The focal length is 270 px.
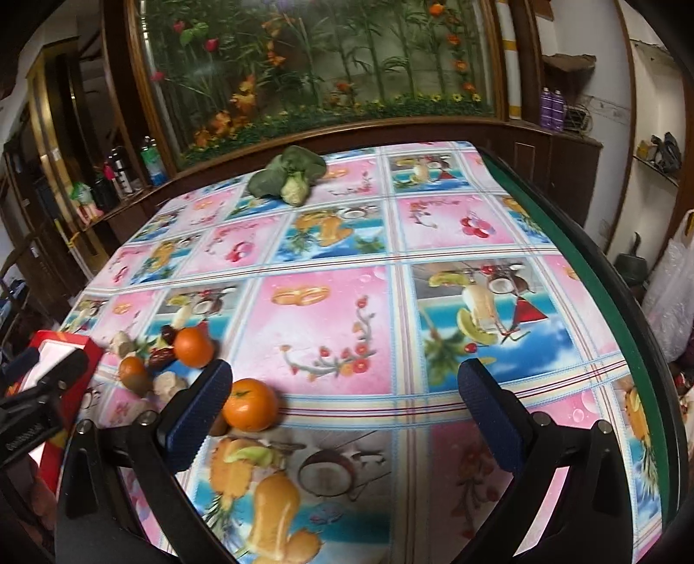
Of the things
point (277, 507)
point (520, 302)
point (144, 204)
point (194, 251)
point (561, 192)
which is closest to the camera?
point (277, 507)

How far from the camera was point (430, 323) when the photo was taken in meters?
0.190

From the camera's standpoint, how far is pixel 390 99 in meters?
1.013

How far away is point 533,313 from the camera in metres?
0.173

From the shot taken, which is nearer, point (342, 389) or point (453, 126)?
point (342, 389)

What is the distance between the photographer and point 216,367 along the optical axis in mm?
96

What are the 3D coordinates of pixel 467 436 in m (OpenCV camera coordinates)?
(0.070, 0.086, 0.123)

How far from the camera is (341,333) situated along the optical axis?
0.198 metres

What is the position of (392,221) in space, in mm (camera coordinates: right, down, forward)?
(58, -76, 308)

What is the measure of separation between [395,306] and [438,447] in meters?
0.114

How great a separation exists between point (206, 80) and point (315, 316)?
4.758ft

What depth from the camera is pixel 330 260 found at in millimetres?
269

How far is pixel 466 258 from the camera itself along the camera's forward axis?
0.236 m

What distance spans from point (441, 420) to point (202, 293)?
0.263 metres

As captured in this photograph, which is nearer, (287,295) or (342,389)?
(342,389)

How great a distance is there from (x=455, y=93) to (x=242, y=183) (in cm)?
110.5

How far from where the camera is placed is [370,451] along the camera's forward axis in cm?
13.0
